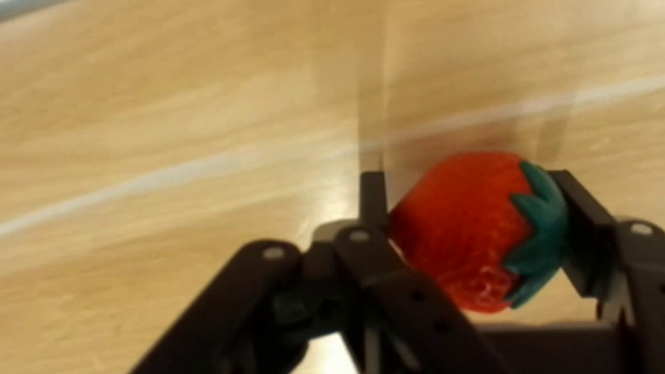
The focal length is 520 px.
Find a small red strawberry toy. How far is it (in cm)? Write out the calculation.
Location: (464, 225)
Edge pixels: (429, 171), (546, 282)
Span in the image = √((546 - 429)² + (282 - 171)²) = 161 px
True span ≈ 4.4 cm
Distance from the camera = focal length × true span / span in the image = 520 × 4.4 / 161 = 14.2 cm
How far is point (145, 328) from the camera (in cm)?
18.8
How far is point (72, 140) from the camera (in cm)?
14.8
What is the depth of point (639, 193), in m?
0.170
